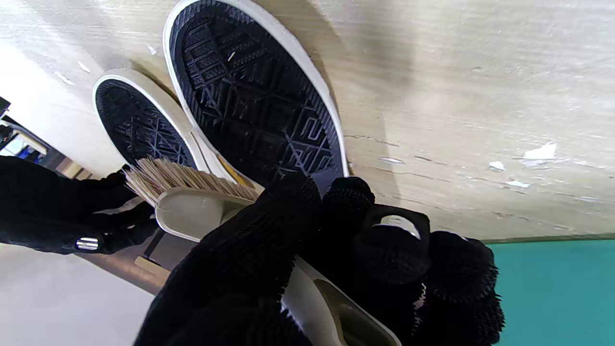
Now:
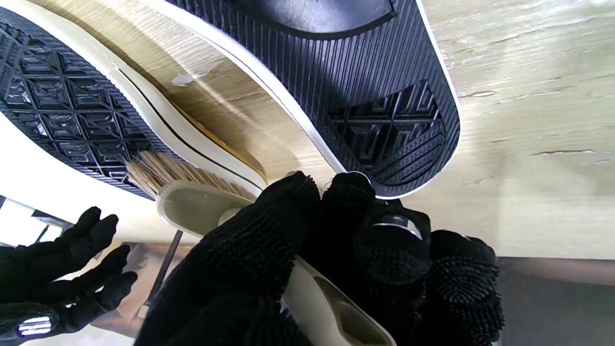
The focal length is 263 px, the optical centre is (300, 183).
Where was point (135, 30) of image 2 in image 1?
hidden
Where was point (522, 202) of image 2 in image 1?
hidden
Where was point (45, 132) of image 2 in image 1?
[129, 147]
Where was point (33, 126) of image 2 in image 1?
[123, 142]
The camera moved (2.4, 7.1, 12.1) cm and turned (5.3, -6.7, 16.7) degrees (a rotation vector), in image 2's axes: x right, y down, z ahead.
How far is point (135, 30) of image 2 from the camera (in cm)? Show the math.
Same point in image 1: hidden, so can't triangulate
Depth by eye ~ 16.5 cm
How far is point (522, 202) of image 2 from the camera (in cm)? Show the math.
Same point in image 1: hidden, so can't triangulate
Depth by eye ~ 23.6 cm
